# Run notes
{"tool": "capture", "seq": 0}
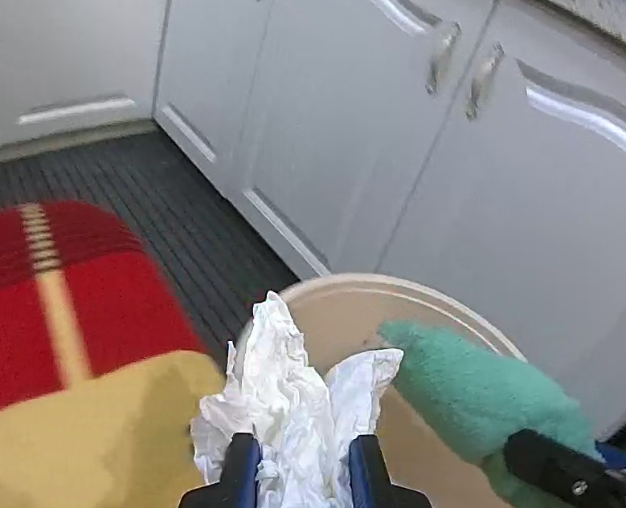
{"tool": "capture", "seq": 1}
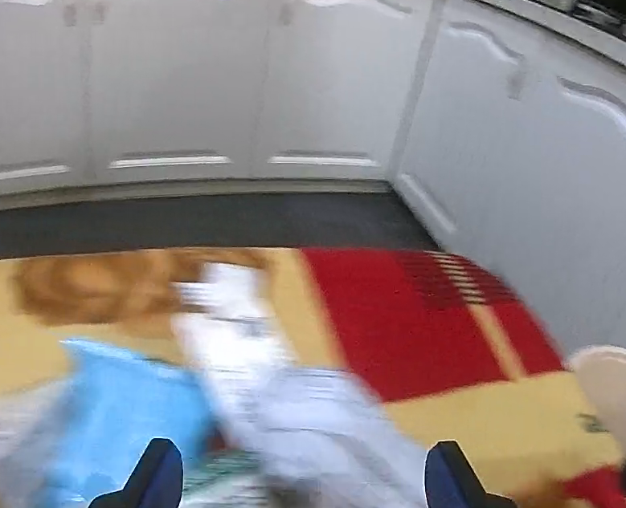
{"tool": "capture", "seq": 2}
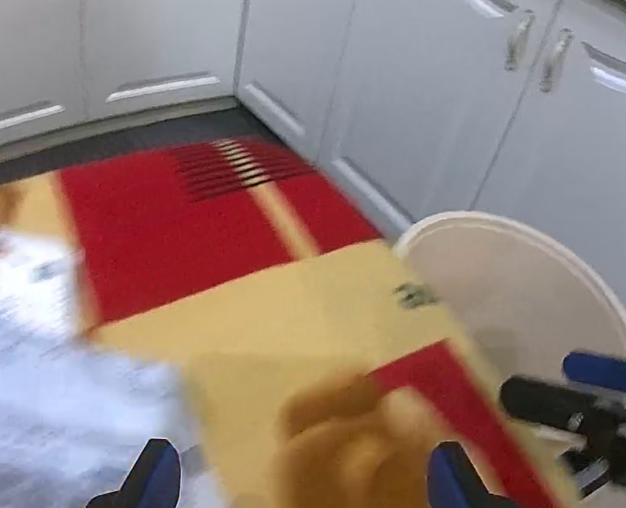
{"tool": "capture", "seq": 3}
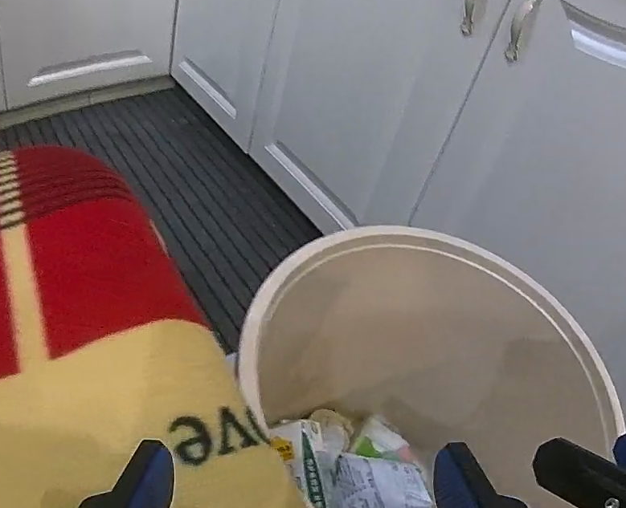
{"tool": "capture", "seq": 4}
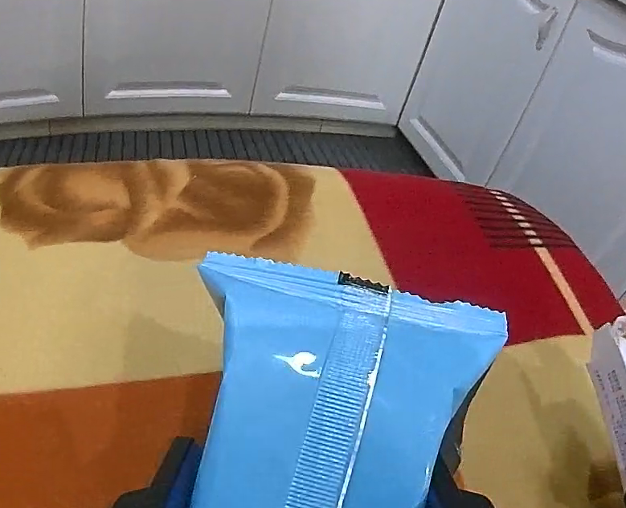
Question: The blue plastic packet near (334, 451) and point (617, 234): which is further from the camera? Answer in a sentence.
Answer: Out of the blue plastic packet near (334, 451) and point (617, 234), the one further from the camera is point (617, 234).

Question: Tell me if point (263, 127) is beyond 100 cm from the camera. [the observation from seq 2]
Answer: Yes.

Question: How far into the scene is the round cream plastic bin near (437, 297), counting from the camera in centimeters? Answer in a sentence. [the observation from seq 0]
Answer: The camera sees the round cream plastic bin near (437, 297) at a depth of 43.0 cm.

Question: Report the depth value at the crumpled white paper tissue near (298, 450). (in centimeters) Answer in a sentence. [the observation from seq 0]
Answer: The crumpled white paper tissue near (298, 450) sits 11.1 cm from the camera.

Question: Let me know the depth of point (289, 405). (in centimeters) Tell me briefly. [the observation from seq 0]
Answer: The distance from the camera to point (289, 405) is 11.9 cm.

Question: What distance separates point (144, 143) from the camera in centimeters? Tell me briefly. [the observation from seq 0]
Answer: The image puts point (144, 143) at a depth of 134.0 cm.

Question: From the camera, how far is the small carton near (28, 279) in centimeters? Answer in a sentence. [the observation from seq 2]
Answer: The small carton near (28, 279) lies at roughly 22.1 cm from the camera.

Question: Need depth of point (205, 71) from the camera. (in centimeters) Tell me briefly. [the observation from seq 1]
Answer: Looking through the camera, point (205, 71) is about 120.7 cm away.

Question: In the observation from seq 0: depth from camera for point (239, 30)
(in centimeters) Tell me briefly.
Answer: The camera's distance to point (239, 30) comes out to 96.3 cm.

